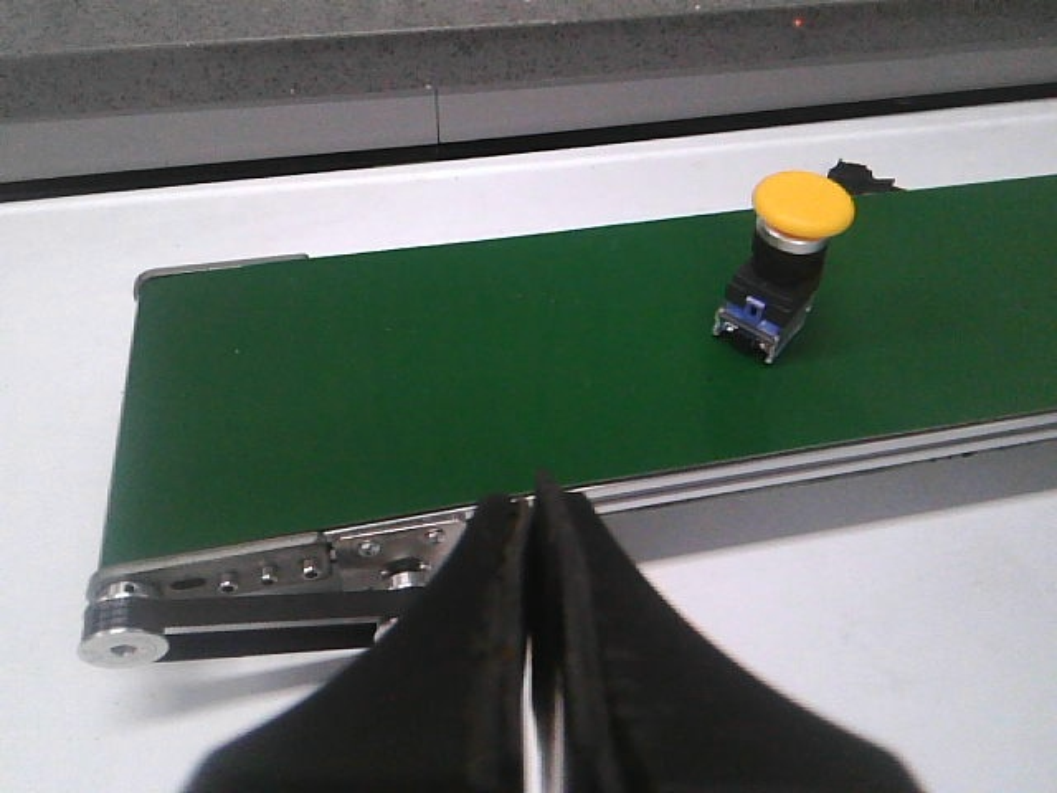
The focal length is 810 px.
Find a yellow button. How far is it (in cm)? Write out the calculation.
Location: (801, 205)
Endpoints: (753, 194), (853, 215)
Apparent span = sqrt((853 - 753)**2 + (215 - 194)**2) = 102 px
Real span ~ 3.6 cm
Depth = focal length * real span / apparent span = 810 * 3.6 / 102 = 28.6 cm
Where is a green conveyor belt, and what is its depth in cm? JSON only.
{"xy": [369, 387], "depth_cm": 33.9}
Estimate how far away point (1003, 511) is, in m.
0.39
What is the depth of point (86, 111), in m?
0.49
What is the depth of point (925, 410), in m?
0.34
